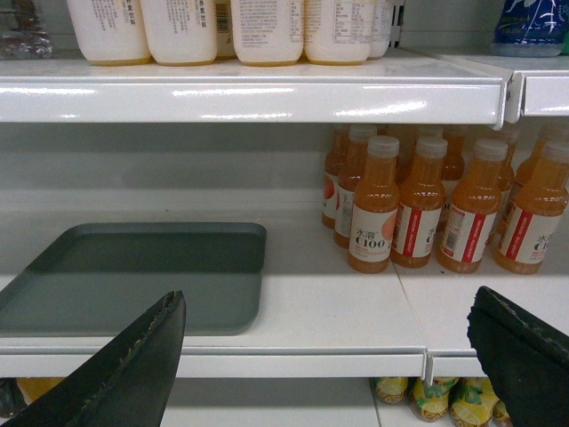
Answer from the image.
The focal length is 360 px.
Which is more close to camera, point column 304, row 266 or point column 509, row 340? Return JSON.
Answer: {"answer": "point column 509, row 340"}
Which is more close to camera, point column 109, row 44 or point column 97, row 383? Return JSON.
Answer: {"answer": "point column 97, row 383"}
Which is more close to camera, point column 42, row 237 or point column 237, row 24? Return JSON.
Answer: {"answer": "point column 237, row 24"}
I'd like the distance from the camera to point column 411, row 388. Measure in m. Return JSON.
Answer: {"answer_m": 0.654}
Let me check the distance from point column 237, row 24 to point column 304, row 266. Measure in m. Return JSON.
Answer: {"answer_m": 0.344}
